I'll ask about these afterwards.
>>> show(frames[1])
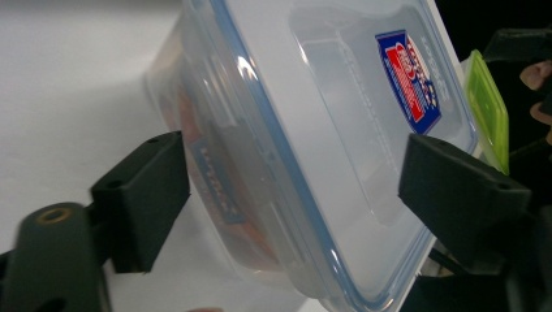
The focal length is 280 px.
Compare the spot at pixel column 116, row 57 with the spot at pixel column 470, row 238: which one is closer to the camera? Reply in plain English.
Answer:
The spot at pixel column 470, row 238 is nearer.
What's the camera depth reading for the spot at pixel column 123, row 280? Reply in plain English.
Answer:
Approximately 9.9 centimetres.
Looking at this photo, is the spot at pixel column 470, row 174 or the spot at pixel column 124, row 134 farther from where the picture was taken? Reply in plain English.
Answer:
That would be the spot at pixel column 124, row 134.
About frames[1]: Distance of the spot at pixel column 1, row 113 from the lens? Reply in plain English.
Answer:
It's 8.9 centimetres away.
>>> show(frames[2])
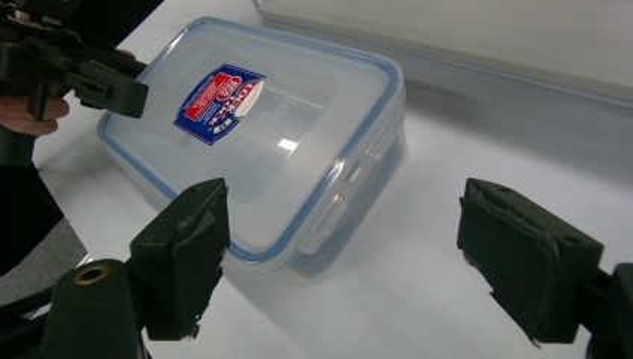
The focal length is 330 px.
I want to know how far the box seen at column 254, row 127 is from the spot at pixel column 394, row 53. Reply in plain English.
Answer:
roughly 14.8 centimetres
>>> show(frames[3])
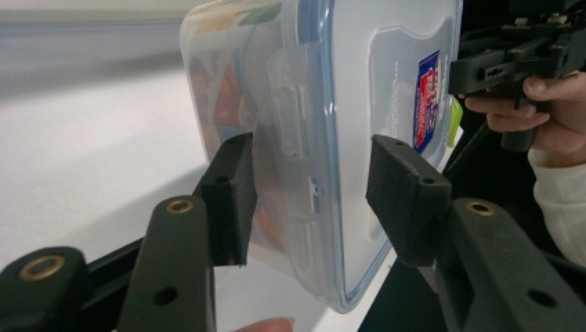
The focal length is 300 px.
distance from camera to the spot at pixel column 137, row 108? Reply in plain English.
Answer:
I'd say 19.5 centimetres.
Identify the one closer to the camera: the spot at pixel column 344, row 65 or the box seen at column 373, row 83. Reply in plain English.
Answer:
That would be the spot at pixel column 344, row 65.
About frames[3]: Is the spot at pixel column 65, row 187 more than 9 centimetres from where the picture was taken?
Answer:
yes
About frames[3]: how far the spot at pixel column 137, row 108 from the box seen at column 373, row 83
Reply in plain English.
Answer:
Approximately 15.0 centimetres.
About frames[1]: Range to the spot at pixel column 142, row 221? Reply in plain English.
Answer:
Maybe 7.5 centimetres.
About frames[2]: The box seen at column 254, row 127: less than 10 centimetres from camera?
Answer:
no
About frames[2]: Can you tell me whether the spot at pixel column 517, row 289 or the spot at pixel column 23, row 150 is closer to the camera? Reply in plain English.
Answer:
It looks like the spot at pixel column 517, row 289 is nearer.
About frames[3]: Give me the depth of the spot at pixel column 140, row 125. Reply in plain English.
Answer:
19.0 centimetres from the camera.
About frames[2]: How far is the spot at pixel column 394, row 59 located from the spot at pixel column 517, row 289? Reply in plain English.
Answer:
Around 22.0 centimetres.
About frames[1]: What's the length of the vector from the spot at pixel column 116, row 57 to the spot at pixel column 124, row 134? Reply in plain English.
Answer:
3.3 centimetres
